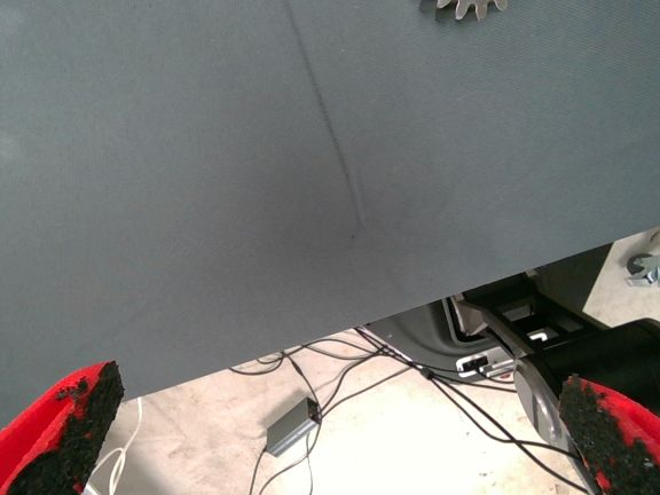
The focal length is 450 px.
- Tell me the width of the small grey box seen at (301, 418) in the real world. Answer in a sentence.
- The real-world width of the small grey box seen at (301, 418) is close to 0.10 metres.
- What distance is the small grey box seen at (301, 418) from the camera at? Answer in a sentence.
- Relative to the camera, the small grey box seen at (301, 418) sits at a depth of 1.50 metres.
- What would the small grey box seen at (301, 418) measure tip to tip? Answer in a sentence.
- The longest visible dimension of the small grey box seen at (301, 418) is 0.24 metres.
